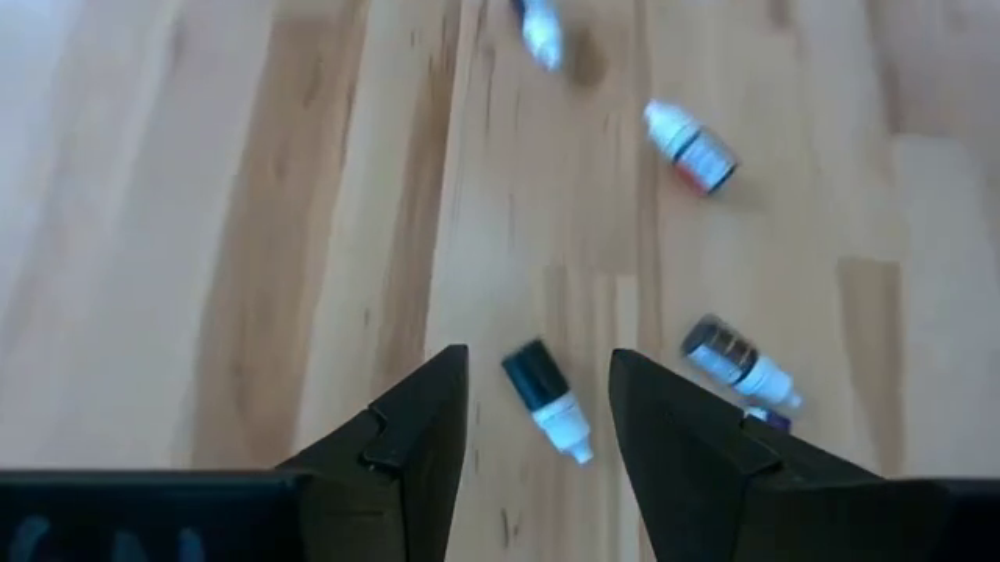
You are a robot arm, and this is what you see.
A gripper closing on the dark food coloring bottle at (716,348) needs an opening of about 1.7 cm.
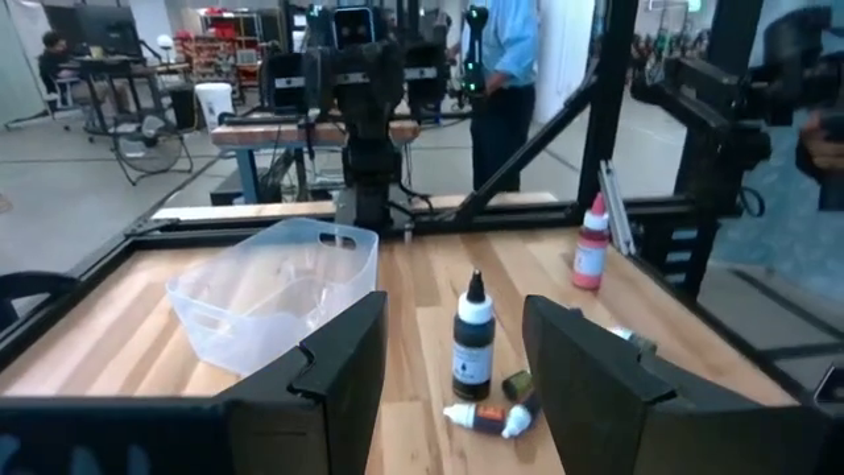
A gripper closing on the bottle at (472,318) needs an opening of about 3.4 cm.
